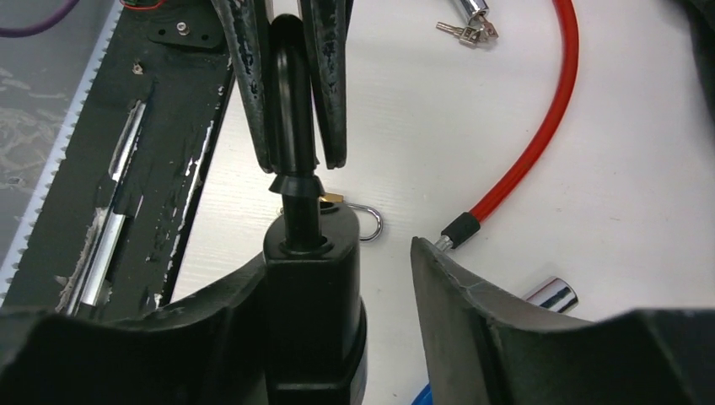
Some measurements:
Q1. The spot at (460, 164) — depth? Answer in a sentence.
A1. The depth of the spot at (460, 164) is 29.6 cm.

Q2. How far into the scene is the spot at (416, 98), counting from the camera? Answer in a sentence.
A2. The spot at (416, 98) sits 31.3 cm from the camera.

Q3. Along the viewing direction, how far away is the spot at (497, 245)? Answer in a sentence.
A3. The spot at (497, 245) has a depth from the camera of 27.7 cm.

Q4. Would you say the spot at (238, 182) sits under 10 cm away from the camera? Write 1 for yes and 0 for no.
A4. 0

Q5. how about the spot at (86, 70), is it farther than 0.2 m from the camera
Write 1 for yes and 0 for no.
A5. 1

